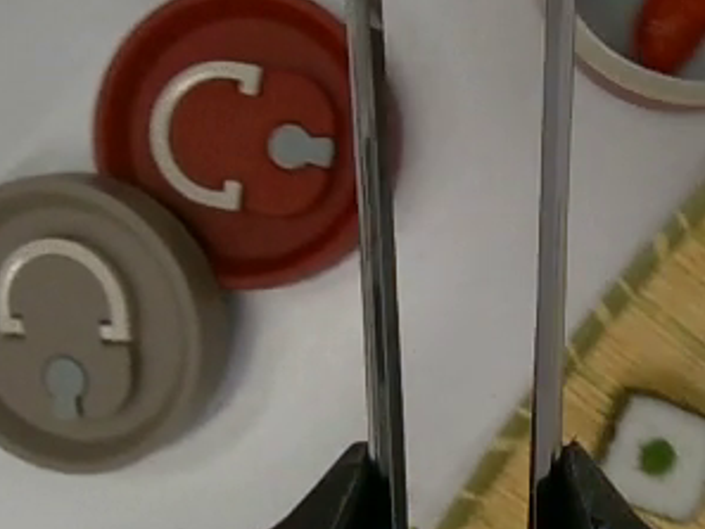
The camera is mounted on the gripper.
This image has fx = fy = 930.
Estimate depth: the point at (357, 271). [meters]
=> About 0.373 m.
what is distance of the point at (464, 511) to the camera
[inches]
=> About 13.7 in.
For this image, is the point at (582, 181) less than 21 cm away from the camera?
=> No.
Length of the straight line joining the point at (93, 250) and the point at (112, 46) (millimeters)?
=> About 86 mm.
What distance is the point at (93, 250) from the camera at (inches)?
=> About 14.3 in.
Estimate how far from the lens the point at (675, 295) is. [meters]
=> About 0.343 m.
